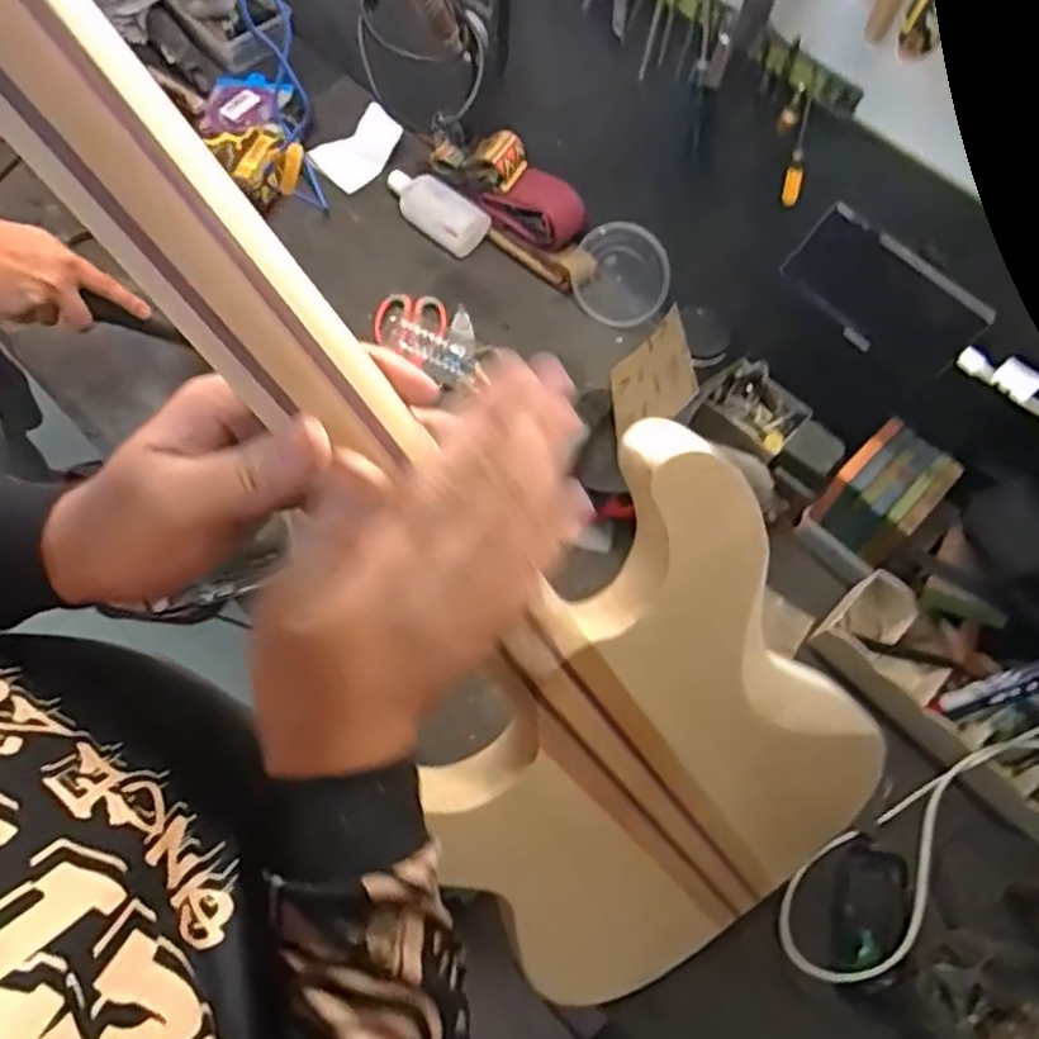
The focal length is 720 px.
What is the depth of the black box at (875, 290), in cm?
63.0
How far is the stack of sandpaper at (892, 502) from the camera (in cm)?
72.9
